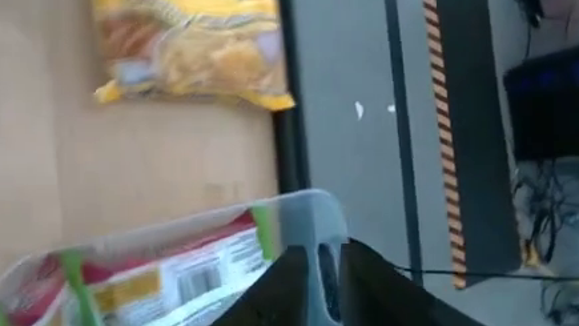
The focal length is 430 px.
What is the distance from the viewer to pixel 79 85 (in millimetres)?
270

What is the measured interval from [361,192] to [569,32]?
181.5 centimetres

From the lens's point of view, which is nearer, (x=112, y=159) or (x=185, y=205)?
(x=112, y=159)

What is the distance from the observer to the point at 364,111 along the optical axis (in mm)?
1596

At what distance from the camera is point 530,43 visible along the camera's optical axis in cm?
233.5

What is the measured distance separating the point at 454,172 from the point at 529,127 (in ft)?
1.831

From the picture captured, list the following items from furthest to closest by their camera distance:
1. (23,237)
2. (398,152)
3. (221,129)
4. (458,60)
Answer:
(458,60) → (398,152) → (221,129) → (23,237)

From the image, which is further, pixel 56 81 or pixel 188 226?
pixel 188 226

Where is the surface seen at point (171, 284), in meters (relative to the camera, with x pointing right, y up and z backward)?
(-0.068, -0.070, -0.243)

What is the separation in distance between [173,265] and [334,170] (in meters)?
1.258

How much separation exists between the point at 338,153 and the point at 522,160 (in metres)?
1.176

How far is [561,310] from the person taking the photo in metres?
2.267

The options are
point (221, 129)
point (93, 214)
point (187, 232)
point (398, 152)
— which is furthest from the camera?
point (398, 152)

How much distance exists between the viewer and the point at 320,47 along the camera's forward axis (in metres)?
1.506

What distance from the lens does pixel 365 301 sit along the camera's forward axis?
0.080m

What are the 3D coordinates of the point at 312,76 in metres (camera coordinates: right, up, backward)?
(0.075, 0.289, -1.473)

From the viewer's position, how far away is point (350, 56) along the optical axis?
1584 mm

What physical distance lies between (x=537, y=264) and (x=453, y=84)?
1.046 m

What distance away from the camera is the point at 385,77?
1678 millimetres

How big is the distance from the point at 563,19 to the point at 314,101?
1874 millimetres

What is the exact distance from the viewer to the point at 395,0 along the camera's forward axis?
1.756 meters

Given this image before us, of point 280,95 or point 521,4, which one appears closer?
point 280,95

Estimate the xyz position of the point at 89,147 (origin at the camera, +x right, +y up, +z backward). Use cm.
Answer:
(-12.7, 1.0, -27.0)
